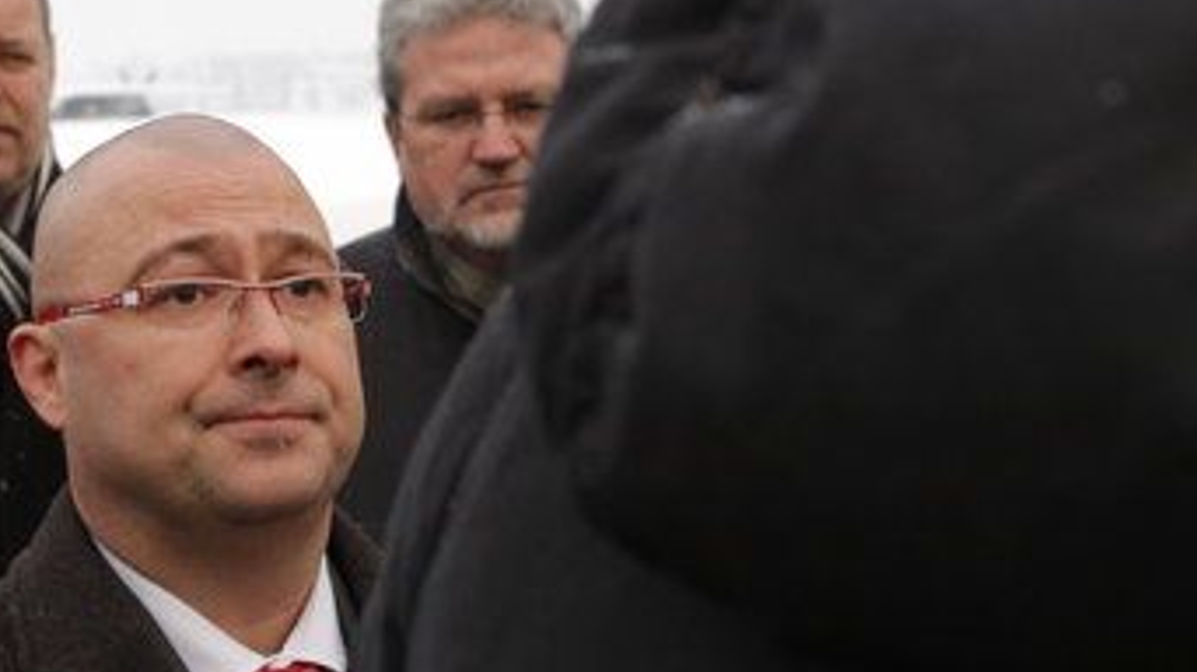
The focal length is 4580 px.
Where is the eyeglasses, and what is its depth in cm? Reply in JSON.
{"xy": [229, 299], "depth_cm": 224.9}
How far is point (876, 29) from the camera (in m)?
1.292
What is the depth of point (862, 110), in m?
1.288
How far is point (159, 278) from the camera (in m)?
2.248
